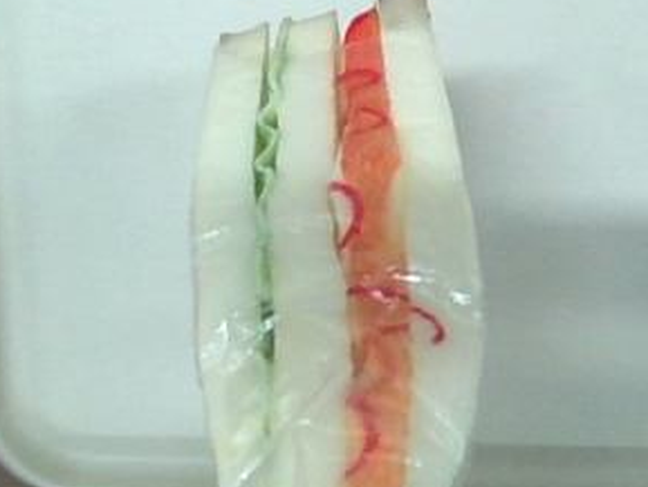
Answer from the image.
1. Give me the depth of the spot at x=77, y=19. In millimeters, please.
287
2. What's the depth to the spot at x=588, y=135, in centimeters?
27.3
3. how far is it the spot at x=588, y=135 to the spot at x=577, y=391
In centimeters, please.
8.8
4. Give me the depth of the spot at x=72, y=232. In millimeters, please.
303
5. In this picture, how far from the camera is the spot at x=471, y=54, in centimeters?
27.2
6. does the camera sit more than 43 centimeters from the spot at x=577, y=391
no
